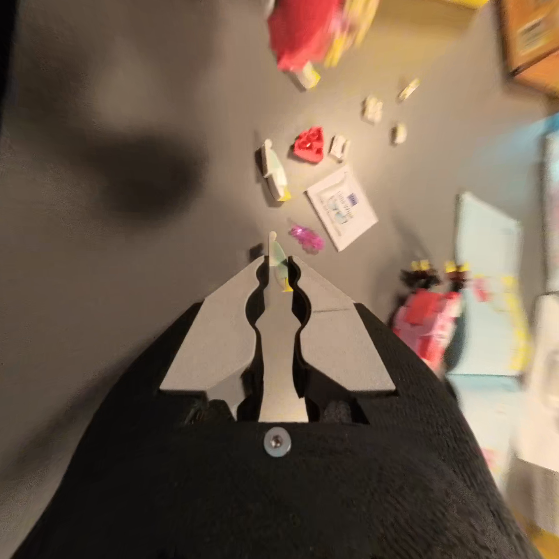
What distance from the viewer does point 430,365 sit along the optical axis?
0.596 feet

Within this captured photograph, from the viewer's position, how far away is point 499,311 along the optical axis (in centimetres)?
26.1

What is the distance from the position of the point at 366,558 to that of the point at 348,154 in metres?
0.221

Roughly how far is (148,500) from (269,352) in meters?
0.121

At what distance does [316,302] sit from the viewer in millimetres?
96

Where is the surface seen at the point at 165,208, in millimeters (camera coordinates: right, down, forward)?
(-68, -42, 139)

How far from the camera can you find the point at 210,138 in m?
0.151

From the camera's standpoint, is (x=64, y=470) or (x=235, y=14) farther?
(x=235, y=14)

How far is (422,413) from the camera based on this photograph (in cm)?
5.9

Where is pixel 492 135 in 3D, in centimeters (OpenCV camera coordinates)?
(26.0, -17.6, 28.7)

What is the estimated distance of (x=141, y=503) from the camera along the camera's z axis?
42 mm

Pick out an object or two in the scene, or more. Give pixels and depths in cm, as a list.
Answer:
- light blue booklet [490, 287]: 26.4 cm

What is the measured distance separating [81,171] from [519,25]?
50.2 centimetres

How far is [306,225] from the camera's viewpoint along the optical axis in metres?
0.177

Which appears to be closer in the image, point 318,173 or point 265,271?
point 265,271

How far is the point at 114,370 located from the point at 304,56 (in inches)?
6.90

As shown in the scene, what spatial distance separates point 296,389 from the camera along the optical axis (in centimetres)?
16.3

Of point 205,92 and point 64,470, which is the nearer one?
point 64,470
